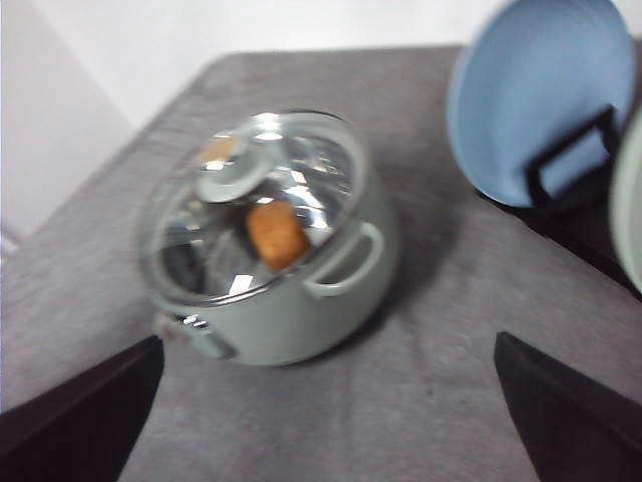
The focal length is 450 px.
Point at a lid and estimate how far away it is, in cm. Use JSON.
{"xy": [251, 208], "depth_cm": 51.7}
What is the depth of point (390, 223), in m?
0.425
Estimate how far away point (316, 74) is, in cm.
81.8
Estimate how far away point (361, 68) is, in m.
0.772
